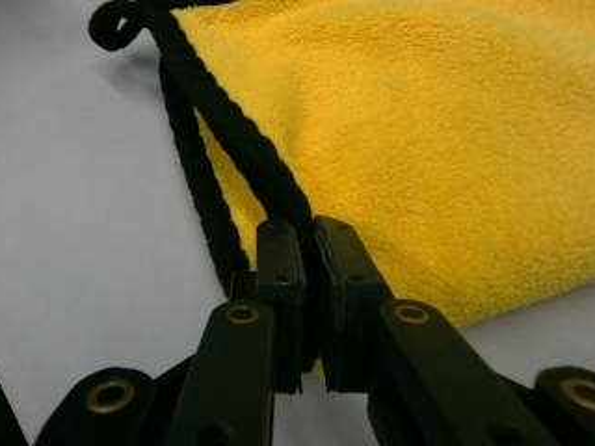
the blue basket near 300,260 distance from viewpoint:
No blue basket in this image
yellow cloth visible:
YES
